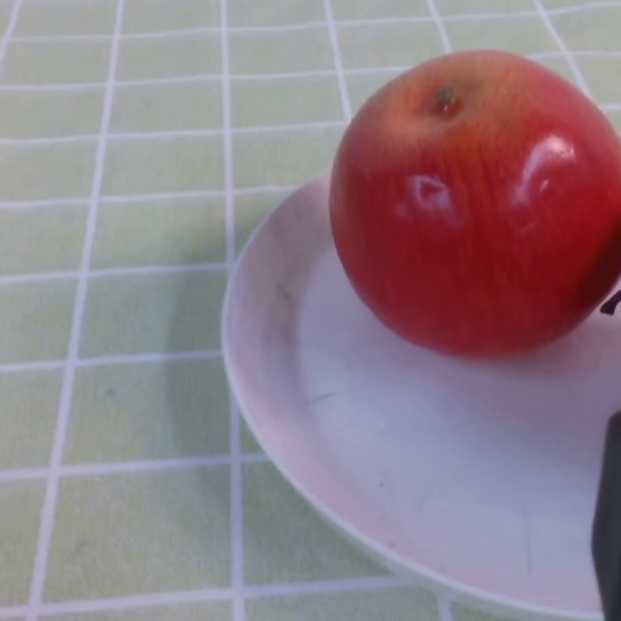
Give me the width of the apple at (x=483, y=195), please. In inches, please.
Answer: 3.0
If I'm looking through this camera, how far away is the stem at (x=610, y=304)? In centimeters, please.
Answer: 26.0
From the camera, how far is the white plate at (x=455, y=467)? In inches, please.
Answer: 10.0
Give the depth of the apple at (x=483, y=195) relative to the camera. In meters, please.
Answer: 0.227
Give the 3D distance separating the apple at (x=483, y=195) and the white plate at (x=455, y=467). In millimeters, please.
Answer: 74
